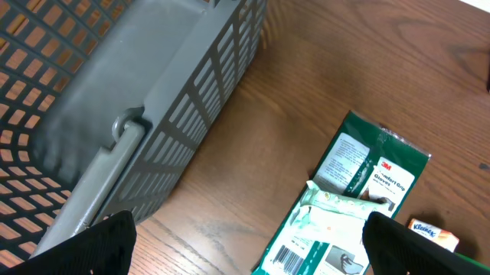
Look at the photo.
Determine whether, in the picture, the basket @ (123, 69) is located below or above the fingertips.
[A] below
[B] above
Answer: B
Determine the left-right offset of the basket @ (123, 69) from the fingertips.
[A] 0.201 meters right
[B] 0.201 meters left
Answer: B
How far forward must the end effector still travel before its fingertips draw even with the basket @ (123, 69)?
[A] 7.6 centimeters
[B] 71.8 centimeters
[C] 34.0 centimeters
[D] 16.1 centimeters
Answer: C
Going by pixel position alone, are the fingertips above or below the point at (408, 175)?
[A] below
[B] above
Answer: A
